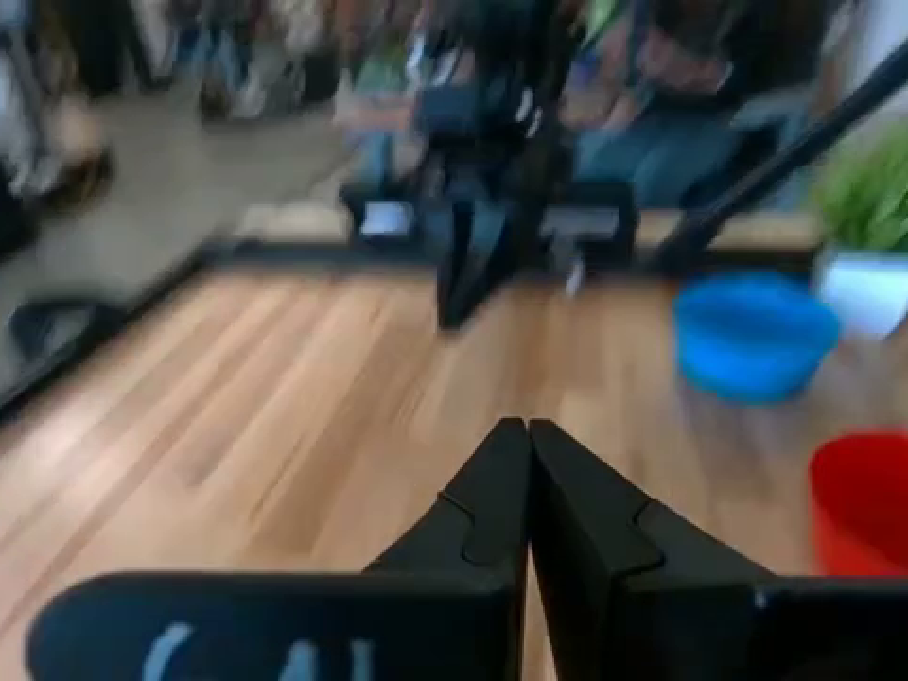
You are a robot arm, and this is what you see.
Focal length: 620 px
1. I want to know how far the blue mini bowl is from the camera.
50.0cm
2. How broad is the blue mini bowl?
11.2cm
